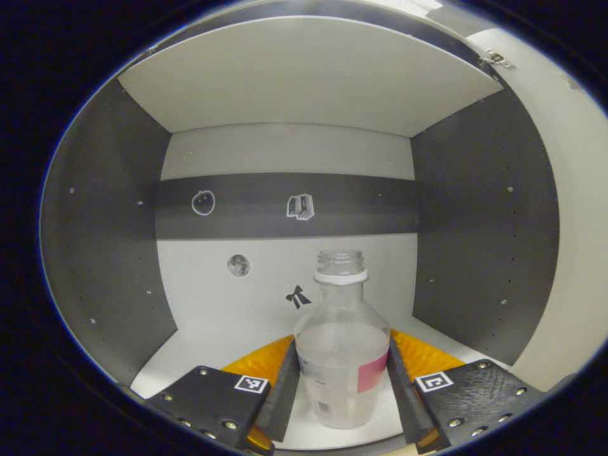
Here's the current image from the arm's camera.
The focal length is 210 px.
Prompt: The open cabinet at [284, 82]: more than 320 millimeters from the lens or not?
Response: no

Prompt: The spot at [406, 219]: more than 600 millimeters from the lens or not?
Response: no

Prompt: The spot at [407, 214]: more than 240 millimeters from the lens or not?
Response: yes

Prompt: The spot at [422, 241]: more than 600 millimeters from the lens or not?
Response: no

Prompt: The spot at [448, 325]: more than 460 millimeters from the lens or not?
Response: no

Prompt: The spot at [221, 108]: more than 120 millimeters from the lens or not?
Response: yes

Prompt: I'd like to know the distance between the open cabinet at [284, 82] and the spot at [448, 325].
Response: 512 millimeters

